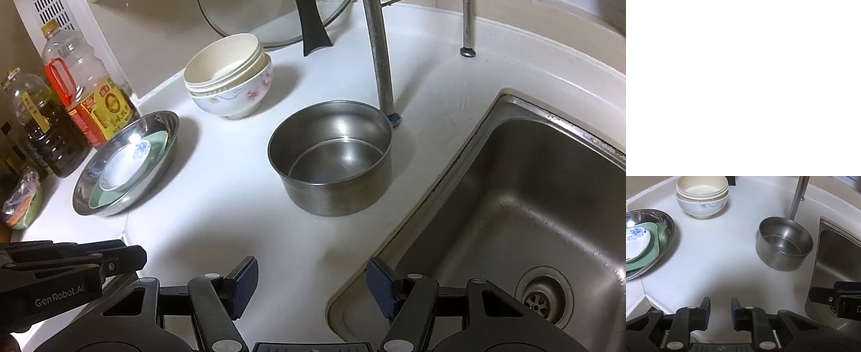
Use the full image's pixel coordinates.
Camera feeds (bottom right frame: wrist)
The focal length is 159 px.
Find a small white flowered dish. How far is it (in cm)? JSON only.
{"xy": [628, 246], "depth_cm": 30.0}
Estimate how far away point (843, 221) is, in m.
0.447
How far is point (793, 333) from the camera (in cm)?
6.5
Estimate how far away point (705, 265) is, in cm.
28.6
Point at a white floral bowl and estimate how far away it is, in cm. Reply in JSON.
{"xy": [702, 207], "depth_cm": 31.8}
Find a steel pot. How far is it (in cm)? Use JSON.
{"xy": [784, 243], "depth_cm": 33.8}
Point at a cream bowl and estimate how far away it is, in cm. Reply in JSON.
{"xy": [702, 181], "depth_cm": 37.7}
